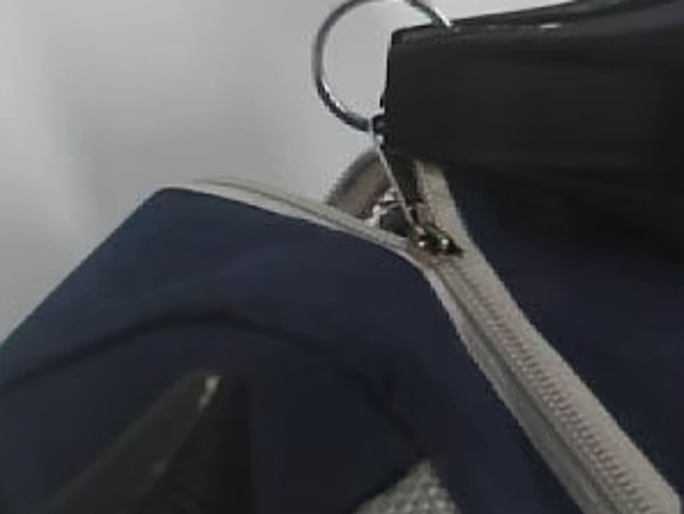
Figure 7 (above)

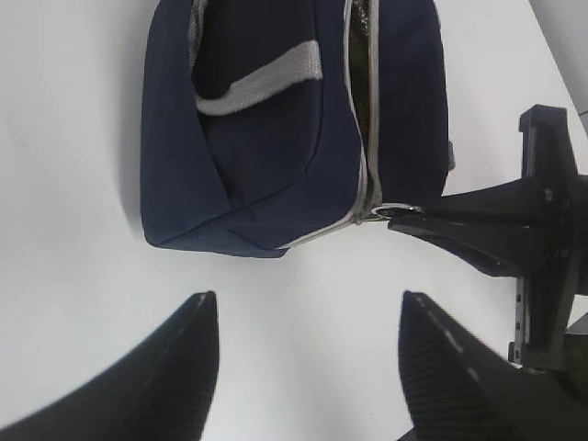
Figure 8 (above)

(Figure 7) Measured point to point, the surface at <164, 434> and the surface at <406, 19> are 0.367m apart.
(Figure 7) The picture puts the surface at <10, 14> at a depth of 0.385m.
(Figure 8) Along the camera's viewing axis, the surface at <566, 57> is 0.730m out.
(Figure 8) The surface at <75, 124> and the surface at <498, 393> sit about 0.411m from each other.
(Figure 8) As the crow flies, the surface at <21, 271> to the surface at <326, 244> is 0.282m.
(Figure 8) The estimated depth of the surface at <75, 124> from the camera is 0.402m.
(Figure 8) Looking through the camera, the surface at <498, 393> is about 0.073m away.
